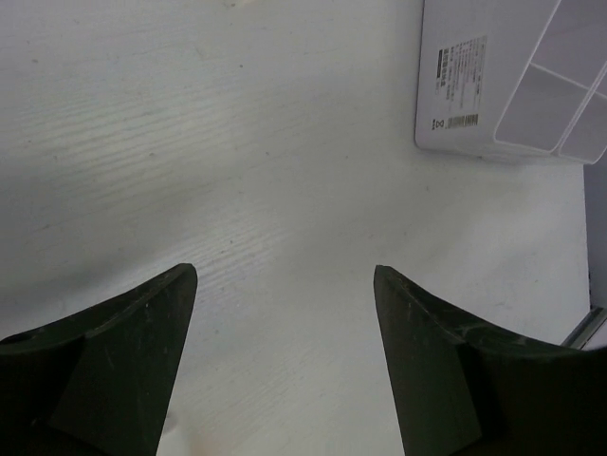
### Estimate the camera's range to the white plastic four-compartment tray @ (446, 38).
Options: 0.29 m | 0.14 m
0.29 m

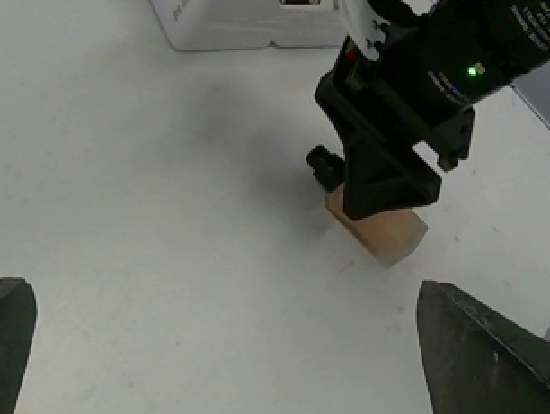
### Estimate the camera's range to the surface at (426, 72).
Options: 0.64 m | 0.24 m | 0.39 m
0.39 m

